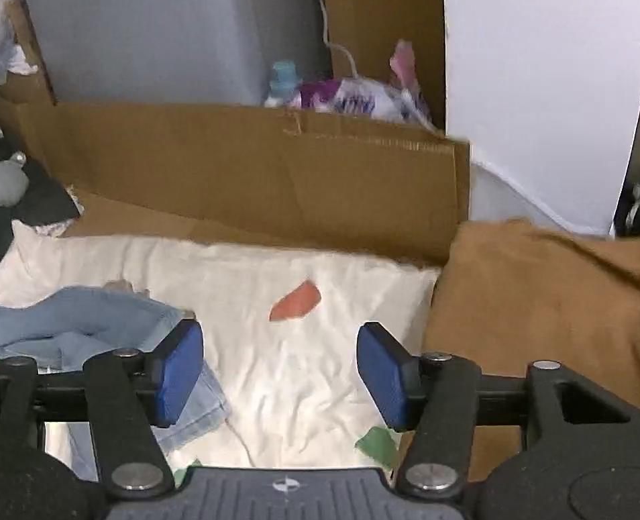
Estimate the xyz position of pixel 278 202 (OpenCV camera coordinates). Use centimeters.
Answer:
(-6.1, -8.4, 72.6)

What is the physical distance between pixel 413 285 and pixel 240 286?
23.8 centimetres

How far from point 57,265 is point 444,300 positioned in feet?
2.061

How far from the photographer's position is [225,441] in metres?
0.519

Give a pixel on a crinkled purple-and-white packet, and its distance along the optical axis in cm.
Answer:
(353, 102), 63.8 cm

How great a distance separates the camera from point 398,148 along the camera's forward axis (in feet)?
1.840

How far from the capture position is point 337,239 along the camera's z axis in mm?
716

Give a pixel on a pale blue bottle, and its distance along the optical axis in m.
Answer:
[282, 78], 0.713 m

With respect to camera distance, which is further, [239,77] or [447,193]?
[239,77]

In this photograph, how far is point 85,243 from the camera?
2.614 ft

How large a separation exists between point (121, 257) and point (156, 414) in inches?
28.88

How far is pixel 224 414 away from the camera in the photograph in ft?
1.788

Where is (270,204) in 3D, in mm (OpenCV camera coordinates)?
(-73, -81, 738)

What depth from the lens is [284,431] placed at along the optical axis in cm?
52.3

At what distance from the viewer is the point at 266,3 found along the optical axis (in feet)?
2.355

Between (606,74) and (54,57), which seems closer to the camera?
(606,74)

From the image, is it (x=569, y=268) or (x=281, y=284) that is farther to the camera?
(x=281, y=284)

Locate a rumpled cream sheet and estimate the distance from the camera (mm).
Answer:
(282,296), 671 mm

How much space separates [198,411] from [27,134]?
70.1 centimetres

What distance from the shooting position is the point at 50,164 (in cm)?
92.2

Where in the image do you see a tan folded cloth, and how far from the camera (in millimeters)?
[557, 315], 438 millimeters
